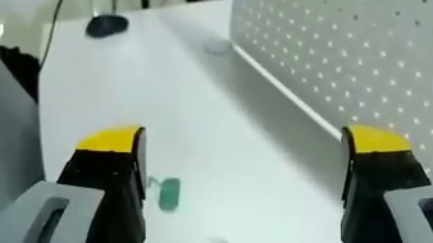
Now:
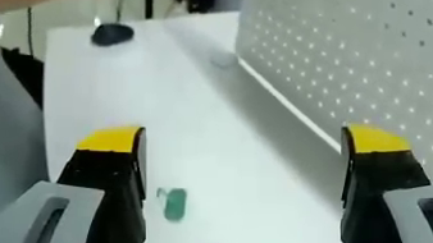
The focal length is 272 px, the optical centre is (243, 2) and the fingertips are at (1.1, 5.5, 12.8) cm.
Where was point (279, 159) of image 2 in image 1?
[275, 146]
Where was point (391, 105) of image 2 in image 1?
[387, 87]
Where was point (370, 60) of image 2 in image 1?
[364, 42]
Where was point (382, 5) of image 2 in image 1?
out of view
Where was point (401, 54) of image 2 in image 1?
[396, 34]
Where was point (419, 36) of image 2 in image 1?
[414, 15]
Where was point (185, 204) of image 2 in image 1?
[179, 194]
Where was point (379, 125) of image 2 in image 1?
[376, 110]
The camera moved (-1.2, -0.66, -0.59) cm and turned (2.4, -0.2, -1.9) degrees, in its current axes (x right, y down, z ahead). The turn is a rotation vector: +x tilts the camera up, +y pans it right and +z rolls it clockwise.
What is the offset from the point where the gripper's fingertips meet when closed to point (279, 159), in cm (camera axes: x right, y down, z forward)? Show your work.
In image 1: (275, 146)
Lens distortion: too large to triangulate
Depth ≈ 32.6 cm
Right of the camera ≈ 5.0 cm
Down from the camera ≈ 21.5 cm
From the fingertips = (right, down, depth) - fingertips = (5.0, 21.5, 32.6) - (1.1, 5.5, 12.8) = (3.9, 16.0, 19.8) cm
Between the fingers? no
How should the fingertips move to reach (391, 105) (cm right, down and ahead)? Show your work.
In image 1: (387, 87)
Lens distortion: too large to triangulate
Depth ≈ 27.9 cm
Right of the camera ≈ 18.0 cm
Down from the camera ≈ 12.5 cm
From the fingertips = (right, down, depth) - fingertips = (18.0, 12.5, 27.9) - (1.1, 5.5, 12.8) = (16.9, 7.0, 15.1) cm
Between the fingers? no
